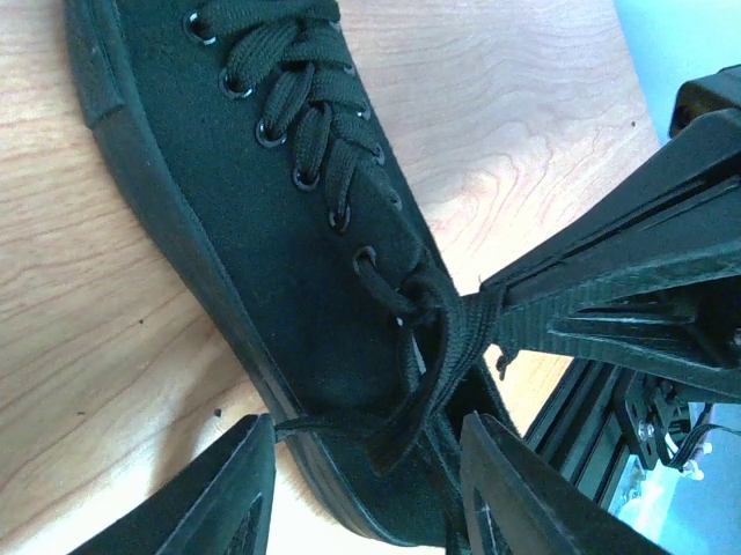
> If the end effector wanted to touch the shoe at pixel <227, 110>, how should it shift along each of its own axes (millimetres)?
Left 40 millimetres / up 61 millimetres / forward 63 millimetres
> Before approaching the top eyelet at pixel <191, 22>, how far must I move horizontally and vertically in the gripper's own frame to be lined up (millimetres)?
Left 49 millimetres / up 84 millimetres
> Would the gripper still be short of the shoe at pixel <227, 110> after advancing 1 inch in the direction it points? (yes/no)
Yes
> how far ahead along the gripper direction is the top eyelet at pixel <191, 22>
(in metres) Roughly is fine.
0.07 metres
